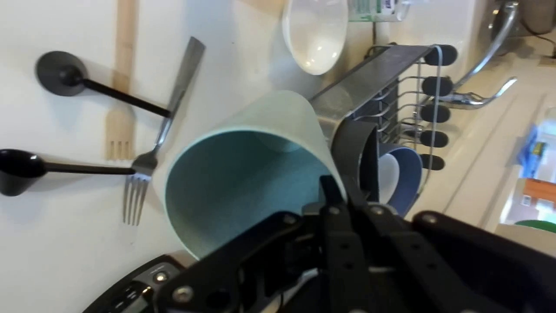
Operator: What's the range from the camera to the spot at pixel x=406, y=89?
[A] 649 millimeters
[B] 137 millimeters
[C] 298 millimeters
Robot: A
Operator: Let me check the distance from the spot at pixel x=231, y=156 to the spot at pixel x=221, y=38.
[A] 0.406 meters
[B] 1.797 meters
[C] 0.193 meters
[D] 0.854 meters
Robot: C
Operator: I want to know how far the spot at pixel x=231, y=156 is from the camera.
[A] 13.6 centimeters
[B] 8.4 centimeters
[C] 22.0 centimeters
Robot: C
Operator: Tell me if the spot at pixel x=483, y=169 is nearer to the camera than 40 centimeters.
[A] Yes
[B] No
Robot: B
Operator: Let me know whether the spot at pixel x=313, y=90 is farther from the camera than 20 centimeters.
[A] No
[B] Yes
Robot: B
